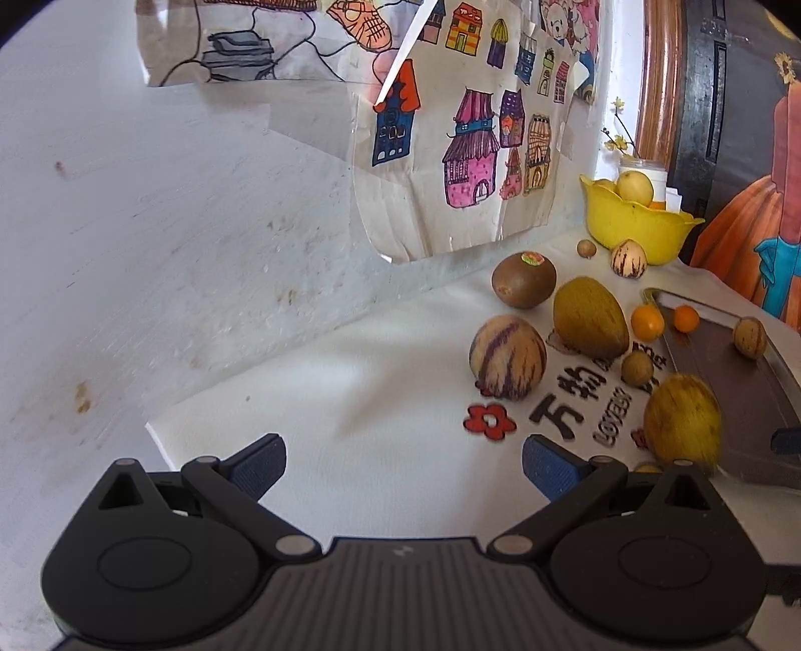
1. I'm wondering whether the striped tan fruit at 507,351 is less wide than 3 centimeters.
Nope
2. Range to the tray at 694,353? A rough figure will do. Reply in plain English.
The estimated depth of the tray at 694,353 from the camera is 29 centimeters.
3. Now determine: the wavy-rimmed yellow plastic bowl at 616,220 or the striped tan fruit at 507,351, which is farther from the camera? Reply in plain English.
Checking the wavy-rimmed yellow plastic bowl at 616,220 against the striped tan fruit at 507,351, the farther from the camera turns out to be the wavy-rimmed yellow plastic bowl.
